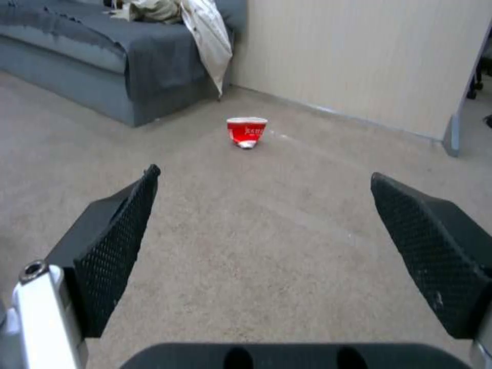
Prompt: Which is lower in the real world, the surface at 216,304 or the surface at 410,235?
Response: The surface at 216,304.

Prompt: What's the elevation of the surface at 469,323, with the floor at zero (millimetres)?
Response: 321 mm.

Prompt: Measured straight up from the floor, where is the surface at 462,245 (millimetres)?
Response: 337 mm.

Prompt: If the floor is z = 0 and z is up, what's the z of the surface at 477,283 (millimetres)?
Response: 332 mm.

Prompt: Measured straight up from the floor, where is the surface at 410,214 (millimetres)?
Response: 331 mm.

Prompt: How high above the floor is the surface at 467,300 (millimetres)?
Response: 327 mm.

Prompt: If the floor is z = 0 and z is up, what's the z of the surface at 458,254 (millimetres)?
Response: 335 mm.

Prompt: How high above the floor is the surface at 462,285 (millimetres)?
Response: 329 mm.

